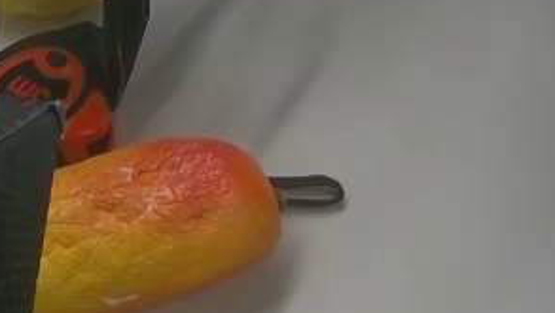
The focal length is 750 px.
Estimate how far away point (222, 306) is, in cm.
26.0
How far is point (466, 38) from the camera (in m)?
0.318
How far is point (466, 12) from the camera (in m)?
0.327
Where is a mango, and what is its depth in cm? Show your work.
Position in the image: (163, 219)
Edges: (123, 148), (166, 300)
Span in the image = √((166 - 123)² + (300 - 148)²) = 158 px
Actual span ≈ 5.1 cm
Distance = focal length · actual span / span in the image = 750 · 5.1 / 158 = 24.2 cm
